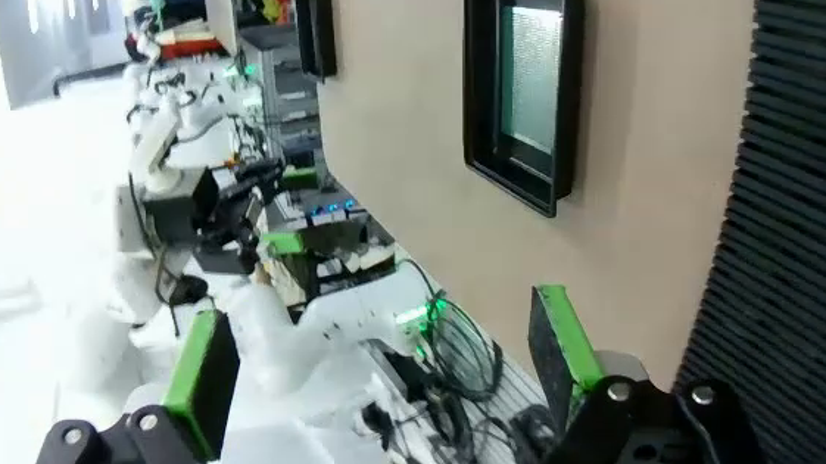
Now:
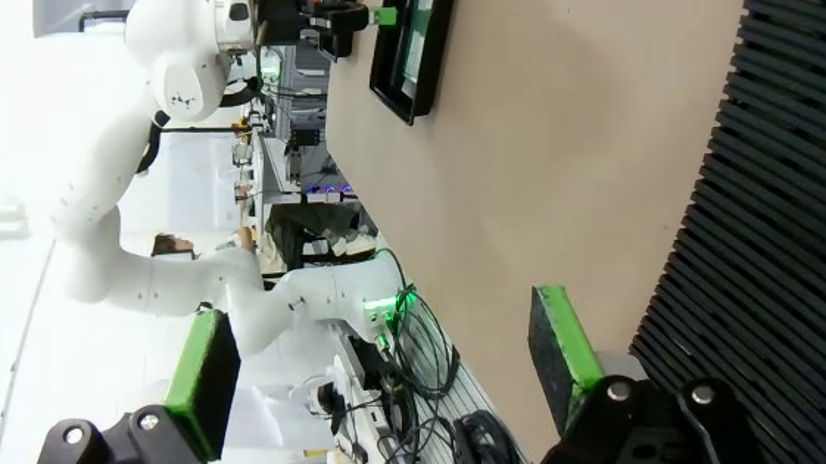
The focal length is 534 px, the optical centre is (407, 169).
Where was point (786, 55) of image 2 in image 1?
[806, 2]
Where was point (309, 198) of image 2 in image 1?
[315, 220]
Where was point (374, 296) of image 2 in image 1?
[404, 310]
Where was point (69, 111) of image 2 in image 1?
[60, 178]
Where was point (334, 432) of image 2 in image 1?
[386, 449]
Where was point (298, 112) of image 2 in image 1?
[287, 137]
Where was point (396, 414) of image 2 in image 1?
[446, 422]
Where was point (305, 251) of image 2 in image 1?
[319, 273]
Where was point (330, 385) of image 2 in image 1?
[373, 404]
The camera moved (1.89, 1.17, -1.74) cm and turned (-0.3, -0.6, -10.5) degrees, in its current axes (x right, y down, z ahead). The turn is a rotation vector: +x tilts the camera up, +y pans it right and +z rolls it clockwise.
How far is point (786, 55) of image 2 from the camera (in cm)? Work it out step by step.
Match in image 1: (806, 2)
Lens distortion: too large to triangulate
Depth by eye: about 21.2 cm
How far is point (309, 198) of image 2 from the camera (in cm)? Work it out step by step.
Match in image 1: (315, 220)
Lens distortion: small
With the camera's turn undone = (315, 220) rotated by (0.3, 0.6, 10.5) degrees = (313, 200)
Disparity in x = 313 - 309 = 4 px, too small to triangulate
Depth by eye: about 301.0 cm
